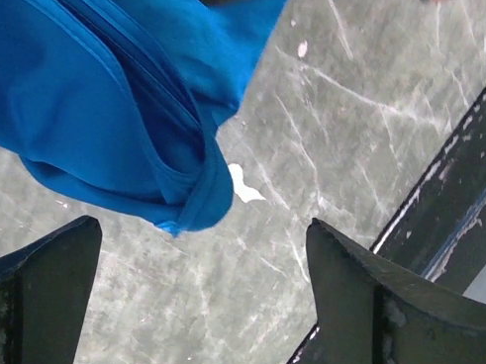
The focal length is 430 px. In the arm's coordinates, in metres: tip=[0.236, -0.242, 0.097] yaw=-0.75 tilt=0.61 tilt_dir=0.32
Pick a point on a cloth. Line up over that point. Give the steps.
Cloth: pixel (43, 39)
Where the gripper would land: (170, 175)
Error right in the image ≈ -0.048 m
Error up in the image ≈ 0.059 m
Image right, in the arm's axes = (cos(yaw), sin(yaw)) = (cos(-0.75), sin(-0.75)) = (0.732, -0.682)
Image up, in the arm's axes = (-sin(yaw), cos(yaw)) = (0.682, 0.732)
Move = error right · image right + error up · image up = -0.048 · (0.732, -0.682) + 0.059 · (0.682, 0.732) = (0.005, 0.076) m
Goal = tip + move = (0.236, -0.242) + (0.005, 0.076) = (0.241, -0.166) m
Length of the move = √(0.005² + 0.076²) = 0.076 m
Lined up to begin with (within 0.02 m)? 0.076 ≥ 0.02, so no
